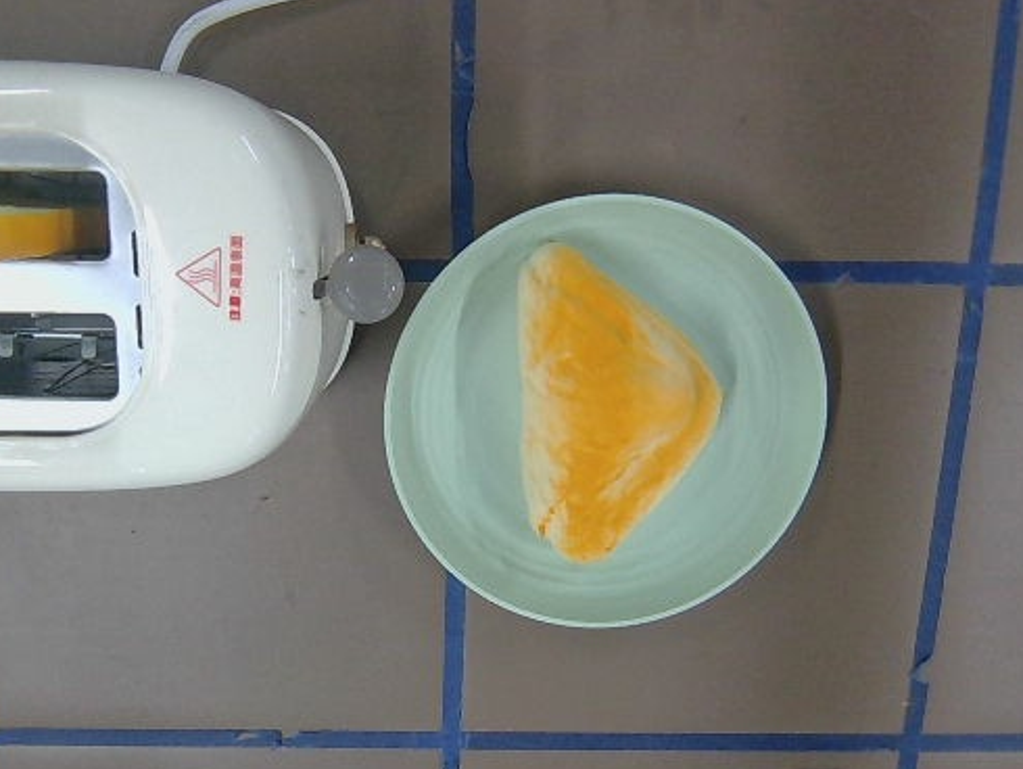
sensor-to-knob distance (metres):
0.31
